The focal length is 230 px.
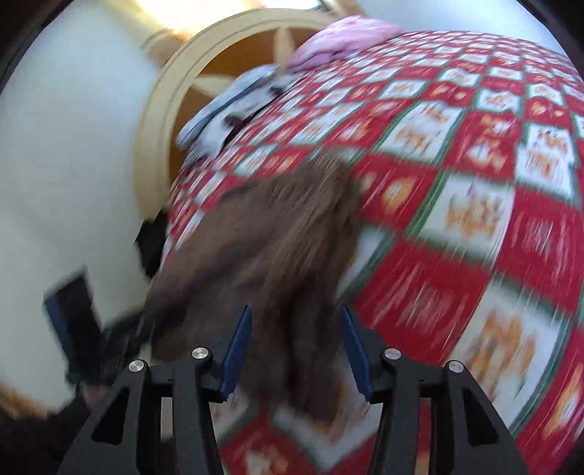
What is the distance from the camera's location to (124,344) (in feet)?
0.50

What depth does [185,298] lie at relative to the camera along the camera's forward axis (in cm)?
18.7

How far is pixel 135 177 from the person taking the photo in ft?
2.75

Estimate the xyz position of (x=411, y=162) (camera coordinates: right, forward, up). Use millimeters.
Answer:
(121, 195, 91)

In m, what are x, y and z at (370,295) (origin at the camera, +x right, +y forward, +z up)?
(0.053, 0.148, -0.031)

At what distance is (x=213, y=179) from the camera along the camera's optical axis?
1.586 feet

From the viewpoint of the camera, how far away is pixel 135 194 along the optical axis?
87.3 centimetres

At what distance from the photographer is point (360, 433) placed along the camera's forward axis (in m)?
0.10

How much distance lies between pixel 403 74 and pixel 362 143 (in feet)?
0.94

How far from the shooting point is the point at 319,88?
52.6 centimetres

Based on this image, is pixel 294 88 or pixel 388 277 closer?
pixel 388 277

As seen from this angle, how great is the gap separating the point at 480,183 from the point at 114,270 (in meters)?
1.36

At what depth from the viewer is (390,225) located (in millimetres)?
171

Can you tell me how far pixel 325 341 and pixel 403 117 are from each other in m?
0.29

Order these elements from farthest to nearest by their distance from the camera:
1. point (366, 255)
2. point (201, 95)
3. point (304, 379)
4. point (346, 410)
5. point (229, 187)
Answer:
point (201, 95)
point (229, 187)
point (366, 255)
point (304, 379)
point (346, 410)

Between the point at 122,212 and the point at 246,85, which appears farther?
the point at 122,212

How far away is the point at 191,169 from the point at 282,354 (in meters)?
0.87

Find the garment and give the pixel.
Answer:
[270, 249]
